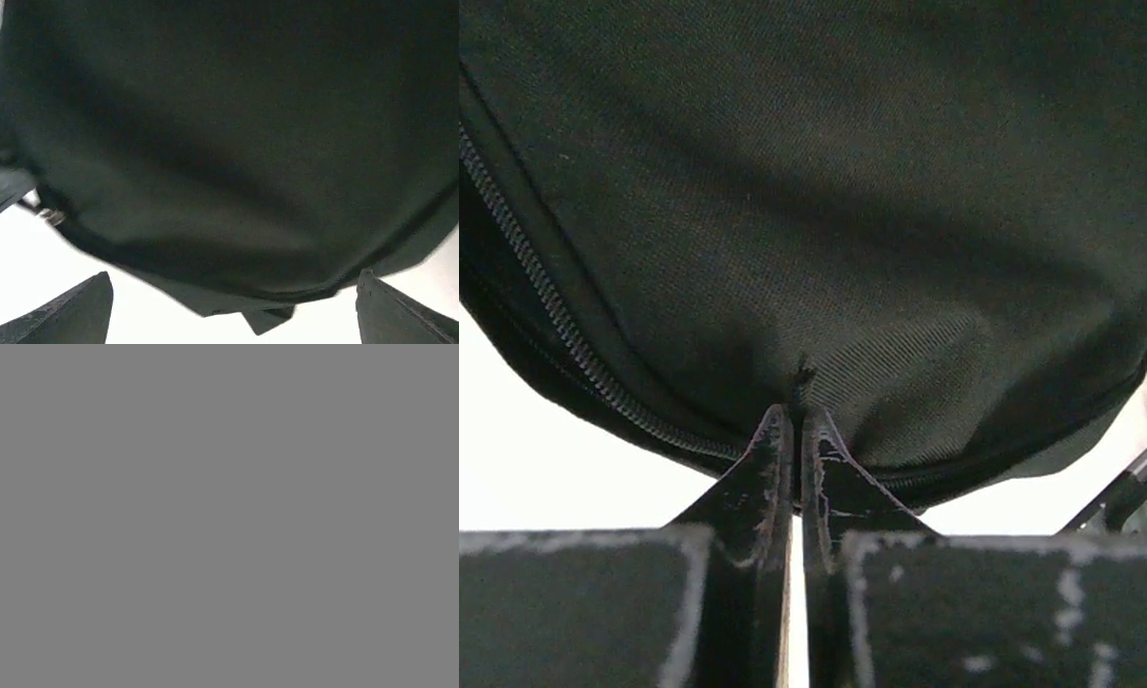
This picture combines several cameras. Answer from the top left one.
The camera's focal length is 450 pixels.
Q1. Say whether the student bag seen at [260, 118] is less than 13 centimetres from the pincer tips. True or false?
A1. True.

